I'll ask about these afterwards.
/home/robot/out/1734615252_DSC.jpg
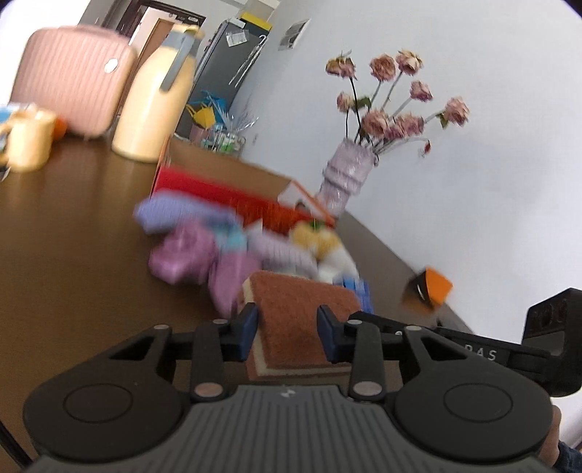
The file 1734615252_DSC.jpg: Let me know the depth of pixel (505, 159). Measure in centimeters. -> 58.4
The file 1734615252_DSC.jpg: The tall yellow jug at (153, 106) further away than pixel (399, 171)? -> no
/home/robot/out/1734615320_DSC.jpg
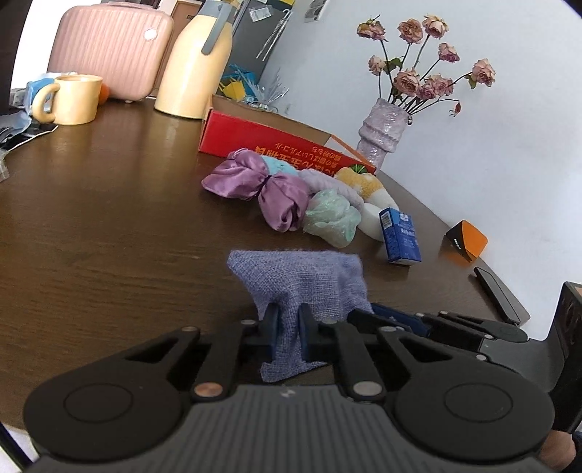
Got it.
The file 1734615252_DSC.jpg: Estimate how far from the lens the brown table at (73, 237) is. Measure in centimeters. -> 23.7
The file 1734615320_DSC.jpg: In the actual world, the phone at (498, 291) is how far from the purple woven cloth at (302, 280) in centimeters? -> 52.1
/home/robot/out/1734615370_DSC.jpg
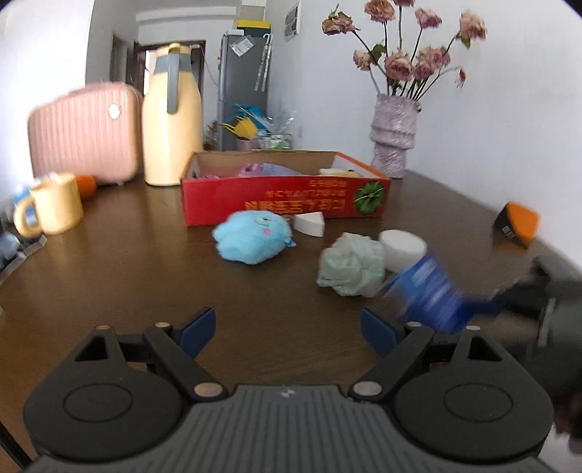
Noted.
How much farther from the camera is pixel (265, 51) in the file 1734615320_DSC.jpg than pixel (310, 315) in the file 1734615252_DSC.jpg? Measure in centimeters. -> 240.7
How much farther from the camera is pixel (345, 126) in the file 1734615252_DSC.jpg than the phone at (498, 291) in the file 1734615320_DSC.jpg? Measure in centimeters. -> 76.7
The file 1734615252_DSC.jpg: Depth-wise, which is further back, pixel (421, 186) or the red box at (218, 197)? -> pixel (421, 186)
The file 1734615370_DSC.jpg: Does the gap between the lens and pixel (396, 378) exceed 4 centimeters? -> yes
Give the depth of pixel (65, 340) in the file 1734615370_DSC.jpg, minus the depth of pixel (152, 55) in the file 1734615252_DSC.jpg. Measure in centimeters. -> -24.9
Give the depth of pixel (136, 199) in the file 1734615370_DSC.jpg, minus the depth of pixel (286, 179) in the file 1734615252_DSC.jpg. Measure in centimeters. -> -21.1
